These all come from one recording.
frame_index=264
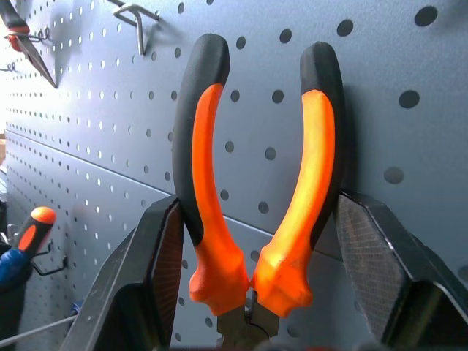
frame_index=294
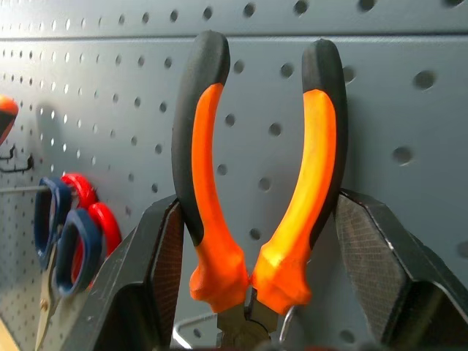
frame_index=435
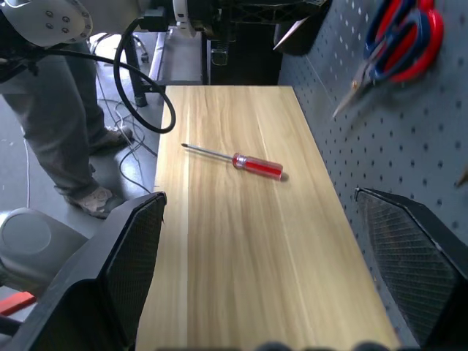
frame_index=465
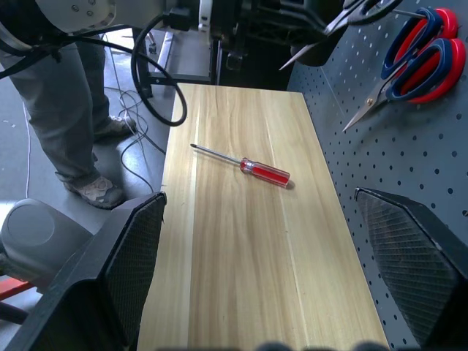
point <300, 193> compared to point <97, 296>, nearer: point <97, 296>
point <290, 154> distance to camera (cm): 53.5
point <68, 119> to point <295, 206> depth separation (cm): 43.3
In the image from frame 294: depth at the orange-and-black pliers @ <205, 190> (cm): 8.4
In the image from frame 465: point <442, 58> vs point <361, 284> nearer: point <442, 58>
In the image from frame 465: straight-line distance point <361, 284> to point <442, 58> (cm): 28.2
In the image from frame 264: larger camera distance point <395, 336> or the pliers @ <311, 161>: pliers @ <311, 161>
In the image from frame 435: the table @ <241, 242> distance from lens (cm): 39.2
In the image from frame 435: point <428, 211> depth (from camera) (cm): 7.6
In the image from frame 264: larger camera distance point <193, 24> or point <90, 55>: point <90, 55>
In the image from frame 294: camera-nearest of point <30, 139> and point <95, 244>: point <95, 244>
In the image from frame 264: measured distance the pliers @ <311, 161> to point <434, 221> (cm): 5.1
